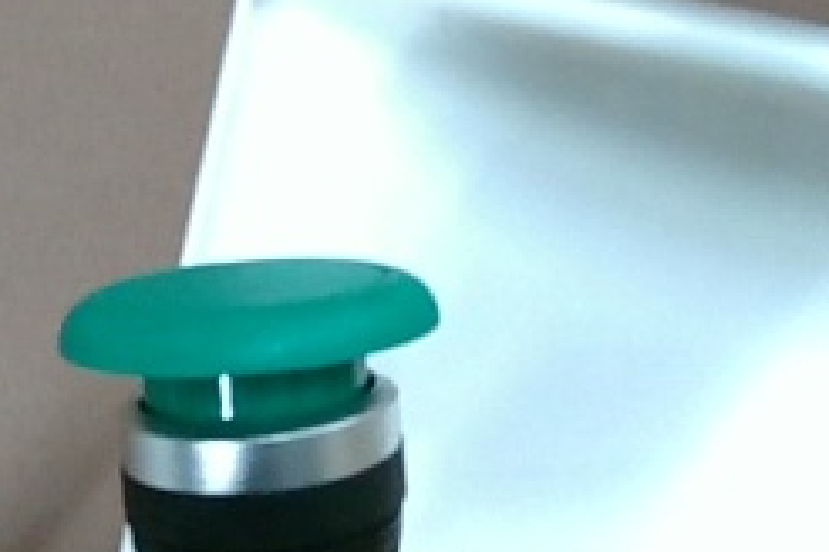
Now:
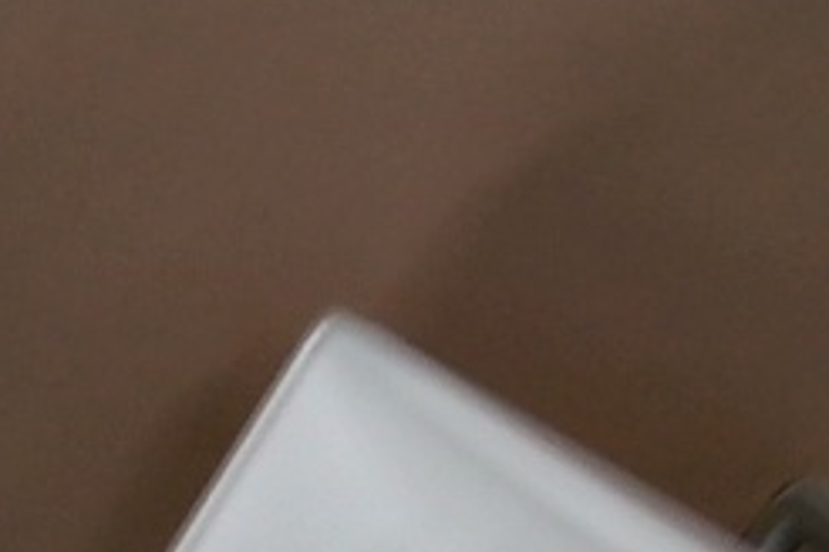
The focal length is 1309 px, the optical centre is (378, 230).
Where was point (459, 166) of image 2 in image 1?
out of view
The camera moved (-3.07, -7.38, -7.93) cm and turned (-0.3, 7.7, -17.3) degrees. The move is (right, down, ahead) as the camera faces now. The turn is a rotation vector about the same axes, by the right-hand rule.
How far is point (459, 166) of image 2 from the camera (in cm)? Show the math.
Same point in image 1: out of view, so can't triangulate
Depth ~ 36.6 cm
